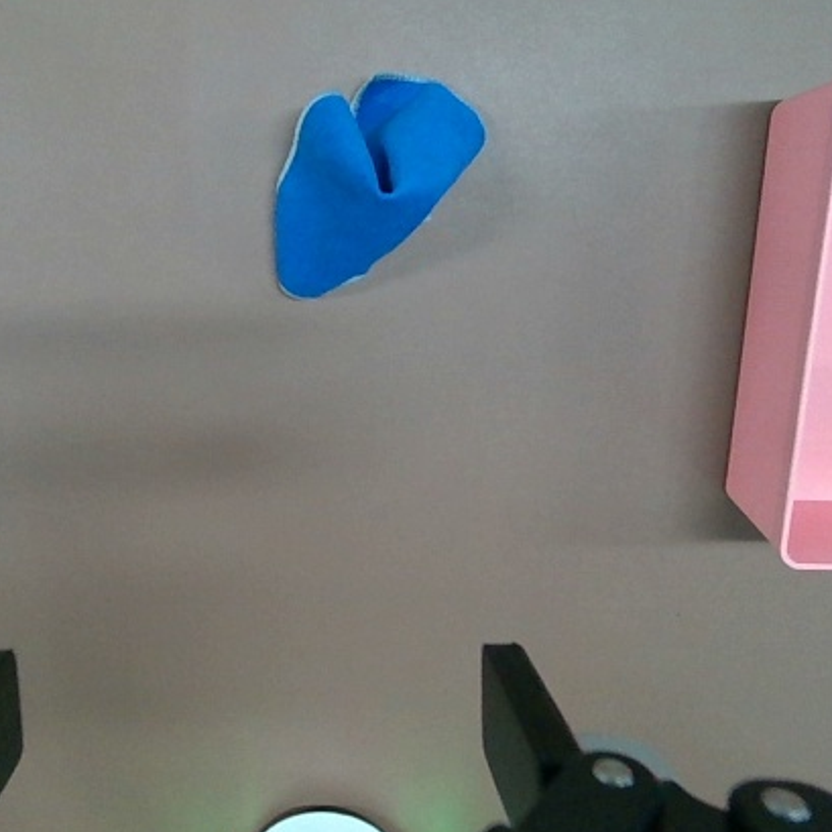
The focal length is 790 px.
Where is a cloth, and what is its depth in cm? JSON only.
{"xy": [369, 184], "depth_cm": 49.0}
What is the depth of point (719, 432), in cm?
60.8
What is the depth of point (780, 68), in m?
0.549
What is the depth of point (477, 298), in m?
0.597
